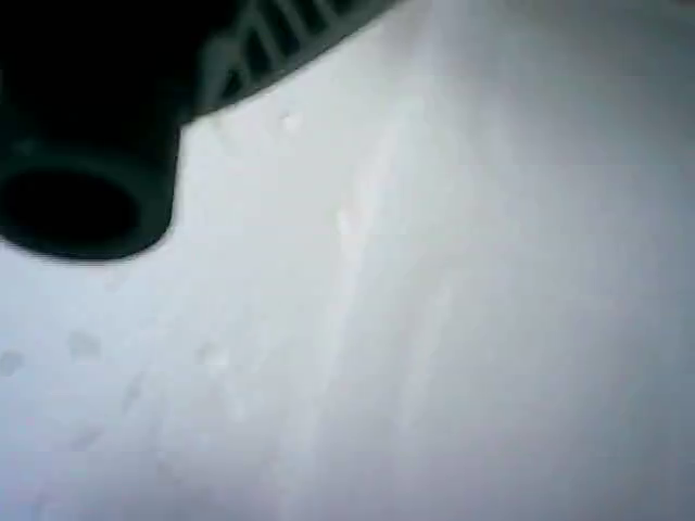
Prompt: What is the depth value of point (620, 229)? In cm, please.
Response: 22.9 cm

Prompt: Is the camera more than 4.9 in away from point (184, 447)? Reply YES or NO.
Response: YES

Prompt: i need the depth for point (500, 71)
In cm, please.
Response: 20.7 cm

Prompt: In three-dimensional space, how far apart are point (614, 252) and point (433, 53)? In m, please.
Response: 0.124 m

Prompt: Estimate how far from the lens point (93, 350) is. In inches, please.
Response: 8.8 in

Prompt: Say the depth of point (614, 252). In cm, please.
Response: 23.1 cm

